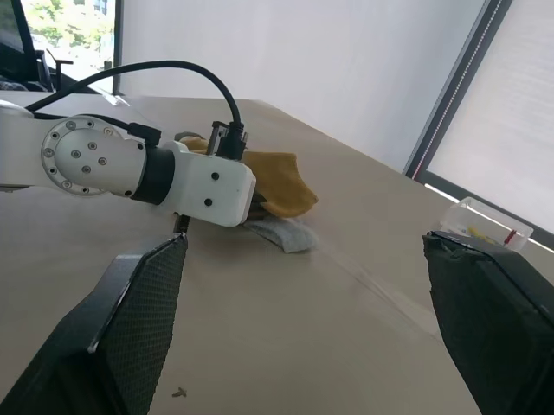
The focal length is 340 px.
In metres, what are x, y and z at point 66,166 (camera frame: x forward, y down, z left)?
(0.236, -0.029, 0.144)

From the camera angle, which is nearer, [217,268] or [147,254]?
[147,254]

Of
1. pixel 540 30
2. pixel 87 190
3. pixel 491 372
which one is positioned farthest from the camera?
pixel 540 30

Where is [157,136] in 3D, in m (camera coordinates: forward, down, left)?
(0.273, -0.058, 0.092)

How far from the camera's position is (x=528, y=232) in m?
0.468

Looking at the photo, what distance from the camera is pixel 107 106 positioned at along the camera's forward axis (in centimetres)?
58.8

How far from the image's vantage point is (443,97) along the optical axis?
814 millimetres

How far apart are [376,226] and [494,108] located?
0.506 meters

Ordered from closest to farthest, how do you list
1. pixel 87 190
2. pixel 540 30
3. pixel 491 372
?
pixel 491 372, pixel 87 190, pixel 540 30

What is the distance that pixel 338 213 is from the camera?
461 millimetres

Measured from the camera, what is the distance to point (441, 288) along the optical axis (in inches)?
3.47

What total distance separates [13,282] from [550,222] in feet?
2.839

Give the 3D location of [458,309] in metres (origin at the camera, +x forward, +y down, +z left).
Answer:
(0.080, 0.024, -0.044)

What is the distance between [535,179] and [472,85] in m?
0.246

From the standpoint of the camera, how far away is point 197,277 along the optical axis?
297 mm

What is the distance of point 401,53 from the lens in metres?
0.836

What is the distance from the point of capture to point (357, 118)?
2.989 feet

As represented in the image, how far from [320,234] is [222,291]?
0.520 ft

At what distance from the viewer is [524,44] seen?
0.697 m

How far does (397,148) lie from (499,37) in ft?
1.007

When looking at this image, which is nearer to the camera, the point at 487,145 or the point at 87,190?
the point at 87,190

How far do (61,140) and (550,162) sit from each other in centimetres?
82.9

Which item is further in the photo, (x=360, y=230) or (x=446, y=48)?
(x=446, y=48)
